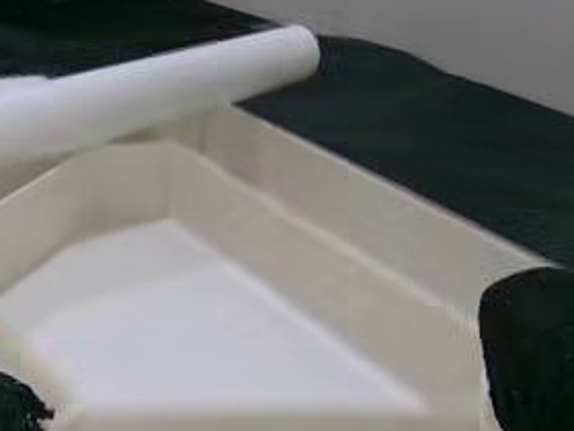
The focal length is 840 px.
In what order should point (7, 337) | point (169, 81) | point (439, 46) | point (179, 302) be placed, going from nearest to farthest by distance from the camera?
point (7, 337) < point (179, 302) < point (169, 81) < point (439, 46)

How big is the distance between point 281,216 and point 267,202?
0.037 feet

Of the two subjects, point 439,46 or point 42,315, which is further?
point 439,46

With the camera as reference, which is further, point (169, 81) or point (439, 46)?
point (439, 46)

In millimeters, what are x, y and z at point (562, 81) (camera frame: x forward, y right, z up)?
(529, 166, 79)

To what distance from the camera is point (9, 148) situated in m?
0.311

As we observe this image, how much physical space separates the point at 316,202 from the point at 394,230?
4.1cm

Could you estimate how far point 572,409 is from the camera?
82 mm

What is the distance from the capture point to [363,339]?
0.885 ft

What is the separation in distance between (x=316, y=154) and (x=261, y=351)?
104mm

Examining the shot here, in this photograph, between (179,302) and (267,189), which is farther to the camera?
(267,189)

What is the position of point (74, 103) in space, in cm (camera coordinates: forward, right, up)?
(32.8, -8.2, 4.3)

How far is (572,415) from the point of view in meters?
0.082

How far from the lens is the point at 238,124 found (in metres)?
0.376

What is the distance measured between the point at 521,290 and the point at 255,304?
7.89 inches

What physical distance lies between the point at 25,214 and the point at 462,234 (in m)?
0.155

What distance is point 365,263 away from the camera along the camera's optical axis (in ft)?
0.902

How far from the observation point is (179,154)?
0.348 meters

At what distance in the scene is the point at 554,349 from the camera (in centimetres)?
8.6

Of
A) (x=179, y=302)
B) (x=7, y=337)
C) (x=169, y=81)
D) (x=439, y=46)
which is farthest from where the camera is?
(x=439, y=46)

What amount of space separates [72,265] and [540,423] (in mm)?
239

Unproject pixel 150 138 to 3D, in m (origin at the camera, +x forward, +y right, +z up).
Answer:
(0.366, -0.059, 0.032)

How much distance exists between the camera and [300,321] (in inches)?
11.22
